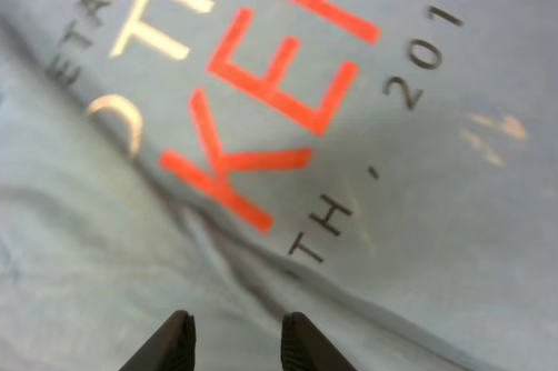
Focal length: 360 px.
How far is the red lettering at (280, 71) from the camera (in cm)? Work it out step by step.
Real span: about 2.9 cm
Edge pixels: (263, 102), (298, 41)
Apparent span = sqrt((298 - 263)^2 + (102 - 41)^2) = 70 px
Depth = focal length * real span / apparent span = 360 * 2.9 / 70 = 14.9 cm
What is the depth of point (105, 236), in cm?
16.2
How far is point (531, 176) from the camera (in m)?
0.135
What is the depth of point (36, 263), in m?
0.167
